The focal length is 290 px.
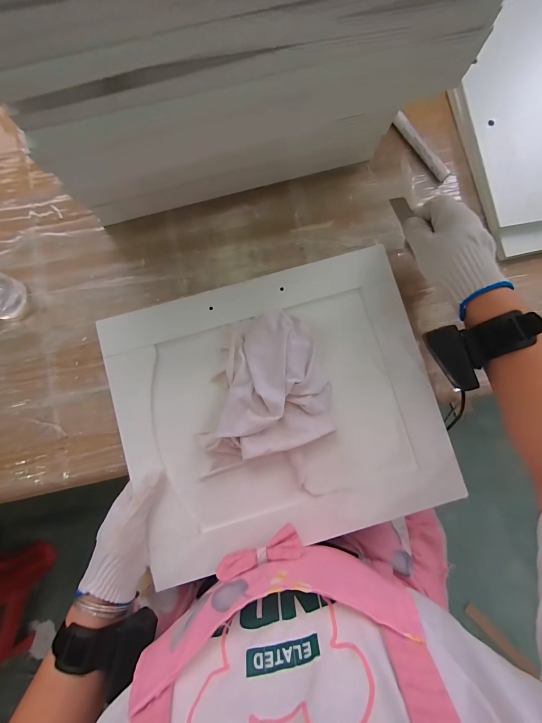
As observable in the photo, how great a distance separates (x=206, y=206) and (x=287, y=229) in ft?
0.392

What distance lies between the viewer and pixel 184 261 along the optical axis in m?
0.397

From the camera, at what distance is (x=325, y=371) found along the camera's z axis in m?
0.362

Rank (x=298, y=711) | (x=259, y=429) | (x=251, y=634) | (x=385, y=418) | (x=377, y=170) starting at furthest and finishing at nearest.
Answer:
1. (x=377, y=170)
2. (x=385, y=418)
3. (x=259, y=429)
4. (x=251, y=634)
5. (x=298, y=711)

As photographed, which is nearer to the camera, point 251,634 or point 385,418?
point 251,634

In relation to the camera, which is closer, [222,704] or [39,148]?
[222,704]

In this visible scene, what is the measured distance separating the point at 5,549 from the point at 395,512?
1600 millimetres

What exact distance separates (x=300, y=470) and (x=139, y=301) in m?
0.300

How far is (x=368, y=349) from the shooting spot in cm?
37.5

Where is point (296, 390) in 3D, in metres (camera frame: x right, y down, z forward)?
(0.030, 0.034, 0.339)

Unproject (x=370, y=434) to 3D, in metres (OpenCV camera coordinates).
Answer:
(0.128, 0.093, 0.372)

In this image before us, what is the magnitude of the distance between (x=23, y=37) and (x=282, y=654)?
457 mm

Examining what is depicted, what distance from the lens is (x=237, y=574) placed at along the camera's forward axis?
0.956 ft

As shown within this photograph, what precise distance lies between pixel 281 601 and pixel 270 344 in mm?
242

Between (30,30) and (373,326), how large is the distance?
1.264 feet

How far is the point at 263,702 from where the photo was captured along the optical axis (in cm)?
18.5

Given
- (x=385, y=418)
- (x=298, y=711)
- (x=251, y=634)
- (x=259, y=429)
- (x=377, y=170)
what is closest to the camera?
(x=298, y=711)

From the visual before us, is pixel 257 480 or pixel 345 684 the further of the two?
pixel 257 480

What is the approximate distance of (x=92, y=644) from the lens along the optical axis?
0.289m

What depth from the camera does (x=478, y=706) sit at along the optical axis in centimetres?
16.6

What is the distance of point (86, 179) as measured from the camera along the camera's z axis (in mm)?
290

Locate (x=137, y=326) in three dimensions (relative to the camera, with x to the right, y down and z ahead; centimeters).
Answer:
(-17.1, -4.5, 37.2)

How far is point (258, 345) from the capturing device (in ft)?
1.123
